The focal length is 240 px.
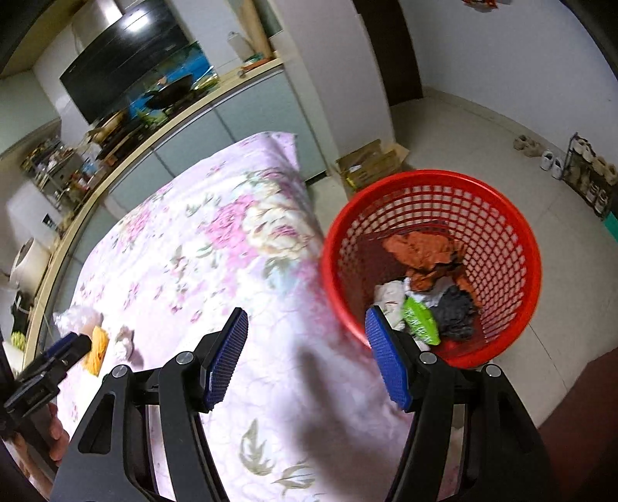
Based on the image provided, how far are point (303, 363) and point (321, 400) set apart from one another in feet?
0.09

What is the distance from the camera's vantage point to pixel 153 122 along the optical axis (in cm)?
119.7

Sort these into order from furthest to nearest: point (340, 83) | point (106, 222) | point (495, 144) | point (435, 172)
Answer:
1. point (495, 144)
2. point (106, 222)
3. point (340, 83)
4. point (435, 172)

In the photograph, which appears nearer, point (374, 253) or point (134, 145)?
point (374, 253)

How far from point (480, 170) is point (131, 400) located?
1483 mm

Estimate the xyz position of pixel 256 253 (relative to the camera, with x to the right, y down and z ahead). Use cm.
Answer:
(-4.8, -0.1, 22.3)

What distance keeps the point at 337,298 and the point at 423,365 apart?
0.12 m

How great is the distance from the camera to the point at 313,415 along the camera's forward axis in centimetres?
12.5

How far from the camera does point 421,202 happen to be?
0.835 feet

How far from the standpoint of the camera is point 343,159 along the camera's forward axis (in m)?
1.03

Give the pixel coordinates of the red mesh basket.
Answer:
[501, 216]

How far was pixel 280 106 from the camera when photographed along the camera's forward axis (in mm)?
1012

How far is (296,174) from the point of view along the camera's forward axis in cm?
38.2

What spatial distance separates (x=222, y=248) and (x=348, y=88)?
91.0 cm

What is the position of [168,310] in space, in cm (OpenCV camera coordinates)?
(-15.5, 6.4, 23.1)

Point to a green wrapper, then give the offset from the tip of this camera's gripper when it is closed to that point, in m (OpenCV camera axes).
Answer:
[420, 320], offset (0.123, 0.036, 0.101)

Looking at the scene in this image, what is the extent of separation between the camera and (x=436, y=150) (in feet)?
3.98

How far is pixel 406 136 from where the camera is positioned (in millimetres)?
1396

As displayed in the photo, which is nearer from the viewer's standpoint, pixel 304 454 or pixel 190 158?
pixel 304 454

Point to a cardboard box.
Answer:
(370, 161)
